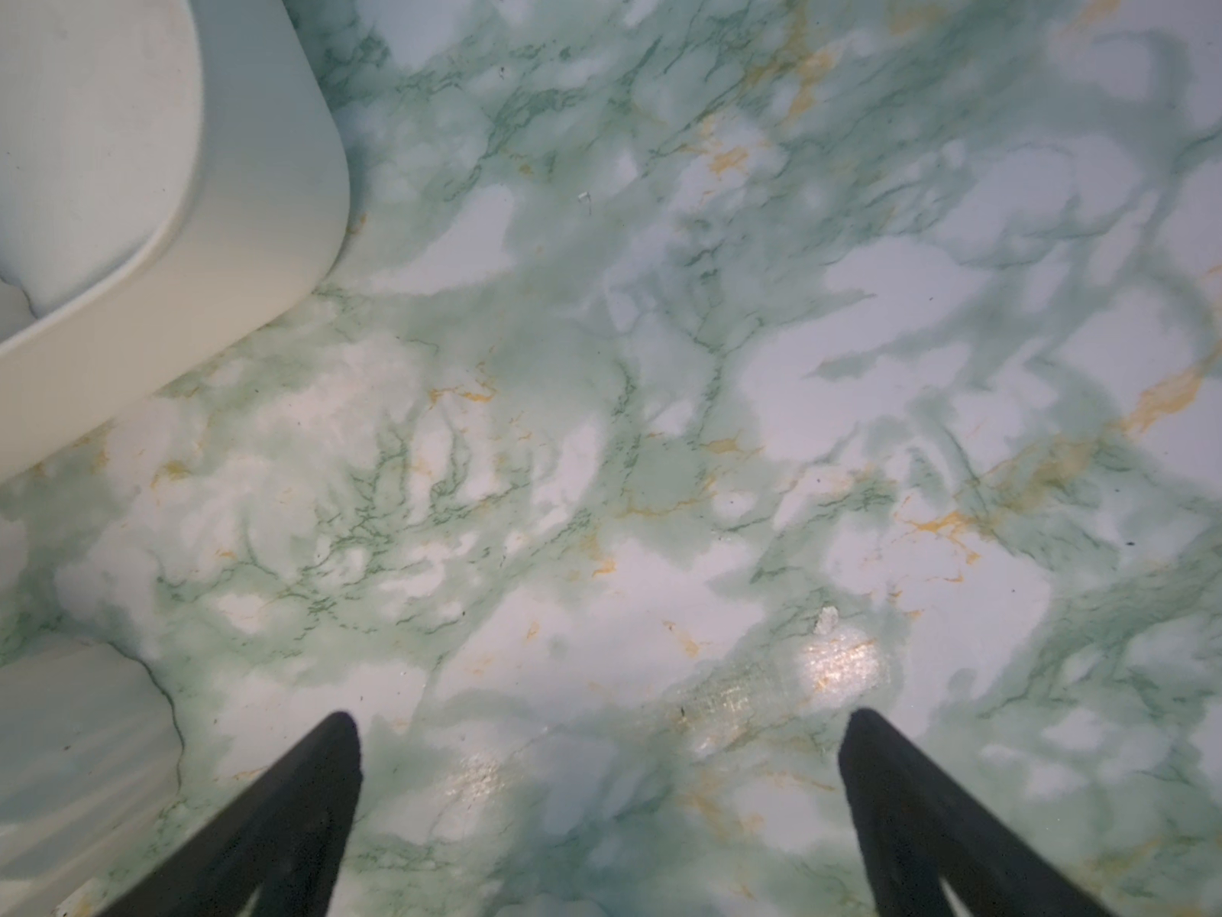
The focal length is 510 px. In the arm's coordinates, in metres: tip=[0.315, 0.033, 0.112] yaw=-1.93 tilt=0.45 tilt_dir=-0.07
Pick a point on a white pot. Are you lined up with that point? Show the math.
White pot: pixel (11, 778)
Spot straight below the gripper: (625, 581)
Gap right in the image ~ -0.214 m
Gap up in the image ~ -0.063 m
Image right, in the arm's axes = (cos(yaw), sin(yaw)) = (cos(-1.93), sin(-1.93)) = (-0.352, -0.936)
Image up, in the arm's axes = (-sin(yaw), cos(yaw)) = (0.936, -0.352)
Move = gap right * image right + gap up * image up = -0.214 * (-0.352, -0.936) + (-0.063) * (0.936, -0.352) = (0.016, 0.222) m
Target = tip + move = (0.315, 0.033) + (0.016, 0.222) = (0.331, 0.255) m
Length of the move = sqrt(0.016**2 + 0.222**2) = 0.223 m
Lined up (within 0.02 m)? 0.223 >= 0.02, so no
